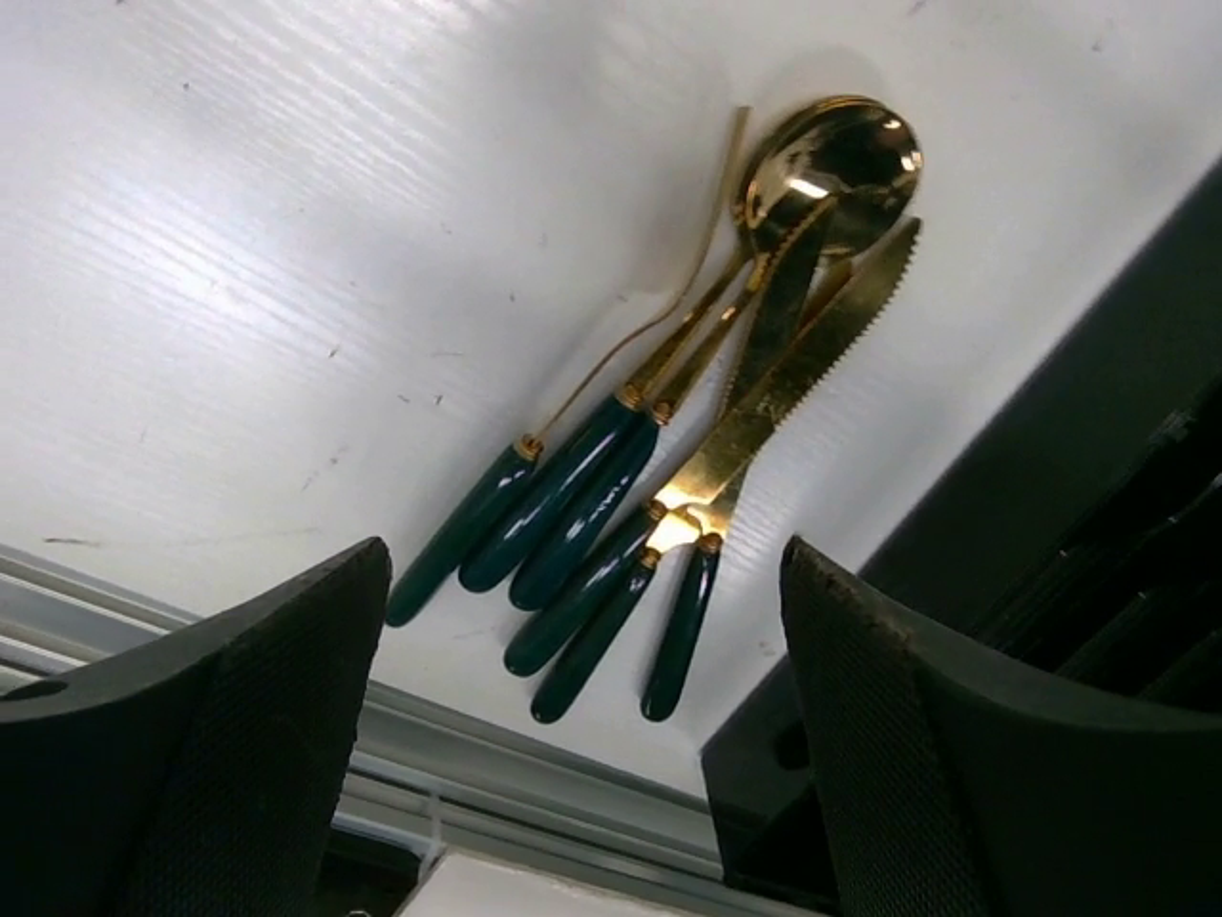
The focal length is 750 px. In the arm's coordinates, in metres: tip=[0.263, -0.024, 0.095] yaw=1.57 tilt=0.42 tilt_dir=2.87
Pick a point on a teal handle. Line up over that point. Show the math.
Teal handle: pixel (587, 447)
Spot straight below the gripper: (558, 387)
Offset right in the image ≈ 0.008 m
Offset up in the image ≈ -0.017 m
Image right, in the arm's axes = (cos(yaw), sin(yaw)) = (cos(1.57), sin(1.57)) = (0.001, 1.000)
Image up, in the arm's axes = (-sin(yaw), cos(yaw)) = (-1.000, 0.001)
Move = offset right × image right + offset up × image up = 0.008 × (0.001, 1.000) + (-0.017) × (-1.000, 0.001) = (0.017, 0.008) m
Target = tip + move = (0.263, -0.024) + (0.017, 0.008) = (0.280, -0.016) m
Length of the move = √(0.017² + 0.008²) = 0.019 m
Lined up already (within 0.02 m)? 0.019 < 0.02, so yes
